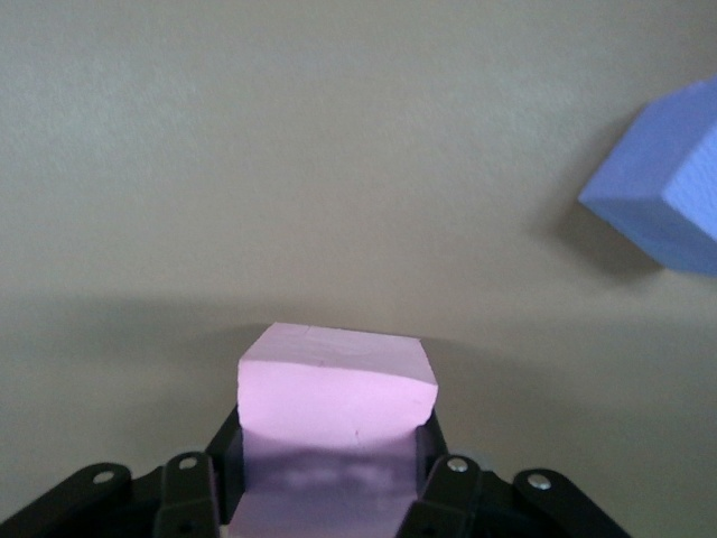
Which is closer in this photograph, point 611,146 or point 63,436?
point 611,146

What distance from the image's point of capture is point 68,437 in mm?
226

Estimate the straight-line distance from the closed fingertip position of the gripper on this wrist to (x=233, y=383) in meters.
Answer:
0.08

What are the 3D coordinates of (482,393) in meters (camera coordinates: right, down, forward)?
(0.061, 0.061, 0.221)

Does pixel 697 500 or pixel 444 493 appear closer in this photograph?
pixel 444 493

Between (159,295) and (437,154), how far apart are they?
0.15 metres

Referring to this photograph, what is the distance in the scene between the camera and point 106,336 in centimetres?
21.9

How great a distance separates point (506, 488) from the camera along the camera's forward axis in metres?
0.11

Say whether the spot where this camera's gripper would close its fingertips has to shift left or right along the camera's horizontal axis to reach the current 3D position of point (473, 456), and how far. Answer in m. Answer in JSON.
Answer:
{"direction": "right", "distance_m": 0.068}

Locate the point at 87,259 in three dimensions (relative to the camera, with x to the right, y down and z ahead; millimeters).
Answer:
(-137, -7, 215)

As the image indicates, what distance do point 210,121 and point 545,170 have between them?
0.531 ft

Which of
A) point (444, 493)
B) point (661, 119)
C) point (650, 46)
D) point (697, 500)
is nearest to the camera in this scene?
point (444, 493)

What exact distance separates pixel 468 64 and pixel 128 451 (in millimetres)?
259

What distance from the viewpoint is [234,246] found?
213 millimetres

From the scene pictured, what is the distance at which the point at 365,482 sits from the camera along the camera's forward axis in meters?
0.13

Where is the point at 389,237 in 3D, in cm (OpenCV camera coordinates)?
(1.3, -1.8, 21.1)

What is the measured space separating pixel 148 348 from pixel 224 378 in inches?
1.64

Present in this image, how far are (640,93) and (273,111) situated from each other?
0.17m

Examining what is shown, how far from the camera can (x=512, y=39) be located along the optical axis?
0.20 metres

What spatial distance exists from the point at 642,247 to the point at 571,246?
0.03 m

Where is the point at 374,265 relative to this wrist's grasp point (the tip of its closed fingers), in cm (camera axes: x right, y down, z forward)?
(1.7, -6.7, 4.9)

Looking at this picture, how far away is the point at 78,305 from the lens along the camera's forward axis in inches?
8.57

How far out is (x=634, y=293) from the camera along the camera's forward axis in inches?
8.42

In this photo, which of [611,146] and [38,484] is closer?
[611,146]

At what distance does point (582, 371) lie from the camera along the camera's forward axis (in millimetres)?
219

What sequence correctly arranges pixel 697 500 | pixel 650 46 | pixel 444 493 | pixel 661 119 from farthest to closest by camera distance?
pixel 697 500, pixel 650 46, pixel 661 119, pixel 444 493

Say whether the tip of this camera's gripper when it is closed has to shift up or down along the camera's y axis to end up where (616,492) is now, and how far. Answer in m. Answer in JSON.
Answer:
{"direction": "down", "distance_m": 0.053}
